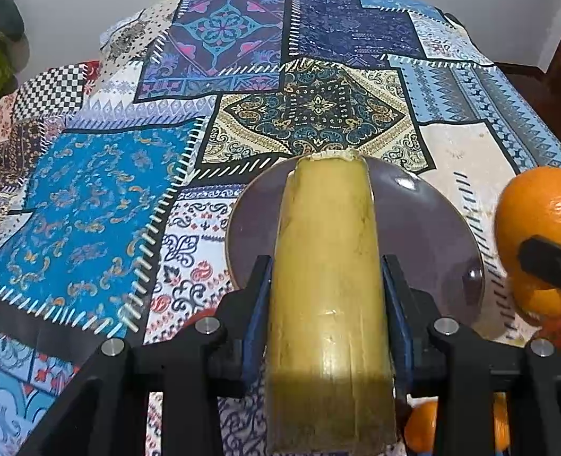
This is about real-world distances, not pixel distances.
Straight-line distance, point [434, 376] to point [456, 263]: 19 cm.
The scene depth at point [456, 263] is 23 cm.
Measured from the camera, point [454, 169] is 29 cm away.
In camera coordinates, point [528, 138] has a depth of 29 cm.
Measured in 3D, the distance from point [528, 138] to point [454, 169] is 12 cm.
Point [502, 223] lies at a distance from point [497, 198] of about 17 cm.
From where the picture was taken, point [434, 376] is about 7 cm away.
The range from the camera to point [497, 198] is 27 cm.
